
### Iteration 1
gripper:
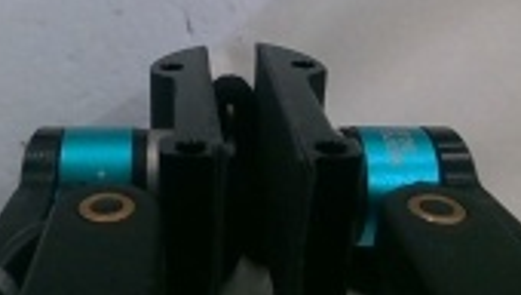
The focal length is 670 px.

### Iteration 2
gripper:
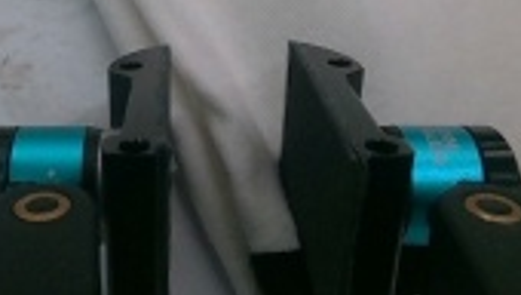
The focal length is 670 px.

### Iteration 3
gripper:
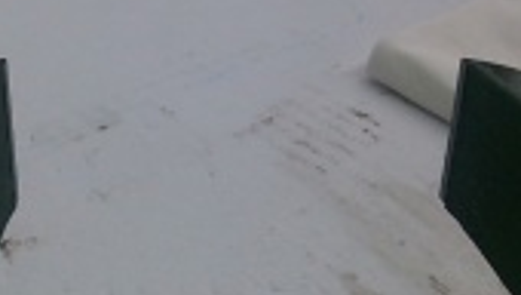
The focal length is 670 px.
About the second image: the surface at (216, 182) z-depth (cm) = 10
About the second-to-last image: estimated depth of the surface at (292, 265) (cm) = 9
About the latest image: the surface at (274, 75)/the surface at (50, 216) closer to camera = surface at (50, 216)
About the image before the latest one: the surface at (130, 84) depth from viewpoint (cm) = 9
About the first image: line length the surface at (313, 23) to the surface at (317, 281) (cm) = 6
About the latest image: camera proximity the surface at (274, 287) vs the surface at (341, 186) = surface at (274, 287)
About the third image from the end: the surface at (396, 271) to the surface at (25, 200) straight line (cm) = 4
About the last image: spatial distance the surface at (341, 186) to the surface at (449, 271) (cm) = 5
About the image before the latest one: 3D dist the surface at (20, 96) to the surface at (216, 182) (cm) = 4
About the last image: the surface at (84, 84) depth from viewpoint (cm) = 29
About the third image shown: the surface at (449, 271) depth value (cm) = 25
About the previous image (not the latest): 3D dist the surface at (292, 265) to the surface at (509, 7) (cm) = 7
